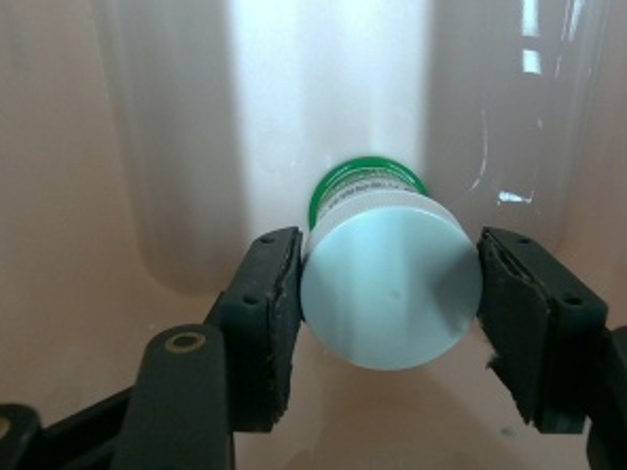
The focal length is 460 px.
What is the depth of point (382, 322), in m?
0.08
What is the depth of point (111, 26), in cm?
12.5
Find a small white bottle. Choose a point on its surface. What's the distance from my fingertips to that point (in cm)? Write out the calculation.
Where the fingertips would meet: at (385, 261), depth ≈ 11.2 cm
Small white bottle: at (390, 267), depth ≈ 8.1 cm
Forward = object depth - fingertip depth = 8.1 - 11.2 = -3.1 cm
Right of the fingertips ≈ -0.1 cm
Down from the fingertips ≈ -0.1 cm
Total distance = √(forward² + right² + down²) = √((-3.1)² + (-0.1)² + (-0.1)²) = 3.1 cm
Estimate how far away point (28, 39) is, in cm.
12.5
